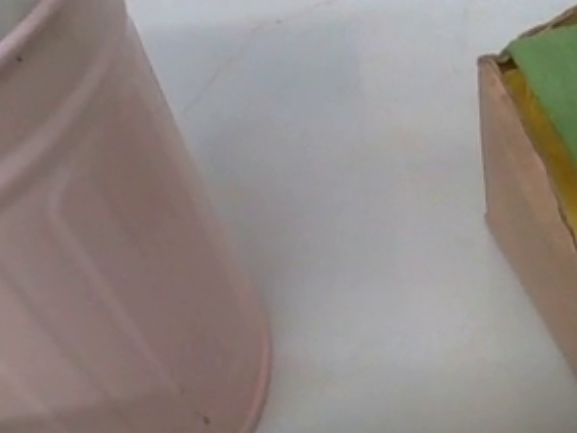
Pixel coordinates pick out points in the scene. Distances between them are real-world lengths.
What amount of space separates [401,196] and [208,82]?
92 millimetres

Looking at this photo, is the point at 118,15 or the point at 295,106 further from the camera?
the point at 295,106

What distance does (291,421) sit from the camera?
0.188 meters

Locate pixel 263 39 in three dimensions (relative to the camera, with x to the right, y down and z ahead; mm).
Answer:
(-9, -64, 294)

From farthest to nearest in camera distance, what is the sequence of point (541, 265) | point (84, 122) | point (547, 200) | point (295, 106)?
point (295, 106)
point (541, 265)
point (547, 200)
point (84, 122)

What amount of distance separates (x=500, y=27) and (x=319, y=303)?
0.124 metres

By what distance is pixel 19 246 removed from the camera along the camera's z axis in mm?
118

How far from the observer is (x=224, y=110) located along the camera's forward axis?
0.271 m

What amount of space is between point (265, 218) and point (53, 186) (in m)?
0.119

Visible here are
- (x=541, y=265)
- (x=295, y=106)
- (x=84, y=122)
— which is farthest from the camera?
(x=295, y=106)

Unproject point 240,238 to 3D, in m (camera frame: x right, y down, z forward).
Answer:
(-0.013, 0.007, 0.231)

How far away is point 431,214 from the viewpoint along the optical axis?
220 mm

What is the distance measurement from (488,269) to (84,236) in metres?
0.114

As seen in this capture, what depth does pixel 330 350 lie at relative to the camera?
0.650 ft

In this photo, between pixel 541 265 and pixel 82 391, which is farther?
pixel 541 265

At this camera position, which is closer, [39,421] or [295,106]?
[39,421]

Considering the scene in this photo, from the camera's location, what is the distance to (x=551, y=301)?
0.568ft

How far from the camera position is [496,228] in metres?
0.201

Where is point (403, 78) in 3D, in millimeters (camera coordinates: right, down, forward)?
(38, -45, 262)

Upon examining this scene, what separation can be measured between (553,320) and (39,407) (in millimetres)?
112

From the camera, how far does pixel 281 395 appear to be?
193 millimetres

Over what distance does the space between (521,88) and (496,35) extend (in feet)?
0.360

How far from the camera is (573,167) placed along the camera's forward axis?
0.153 meters
